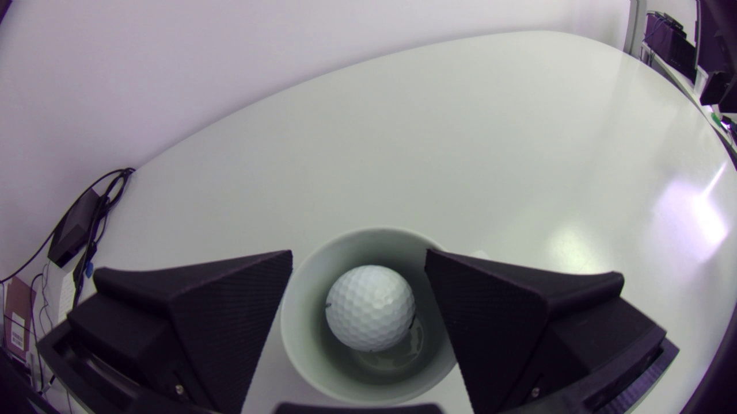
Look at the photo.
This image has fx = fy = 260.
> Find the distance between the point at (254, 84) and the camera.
Estimated at 454 mm.
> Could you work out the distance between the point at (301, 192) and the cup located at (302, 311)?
185 mm or so.
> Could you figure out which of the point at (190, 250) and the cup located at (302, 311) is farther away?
My answer is the point at (190, 250).
